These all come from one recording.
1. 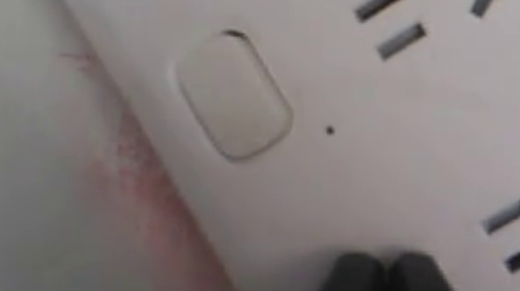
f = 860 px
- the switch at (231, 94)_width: 0.5 inches
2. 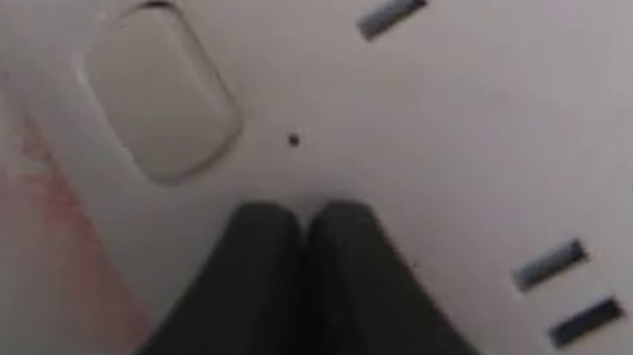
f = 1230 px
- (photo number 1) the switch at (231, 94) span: 0.7 inches
